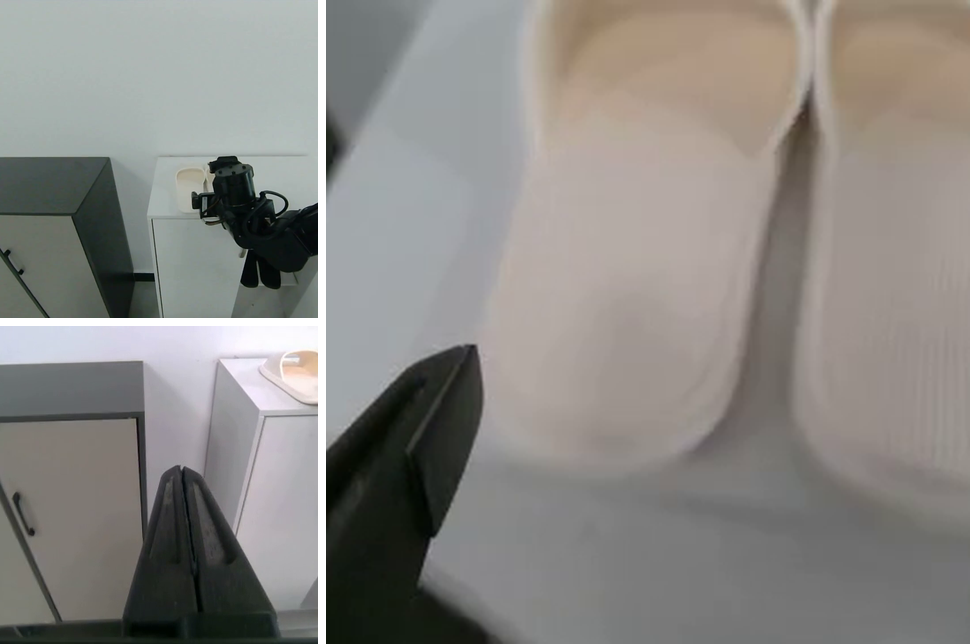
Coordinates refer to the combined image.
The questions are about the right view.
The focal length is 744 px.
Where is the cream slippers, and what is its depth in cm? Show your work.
Location: (646, 250)
Edges: (515, 211), (759, 245)
Size in pixels = √((759 - 515)² + (245 - 211)²) = 246 px
Actual size ≈ 7.9 cm
Distance = focal length · actual size / size in pixels = 744 · 7.9 / 246 = 23.9 cm
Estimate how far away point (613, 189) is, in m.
0.241
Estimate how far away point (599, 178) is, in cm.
24.3
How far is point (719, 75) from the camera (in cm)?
25.7
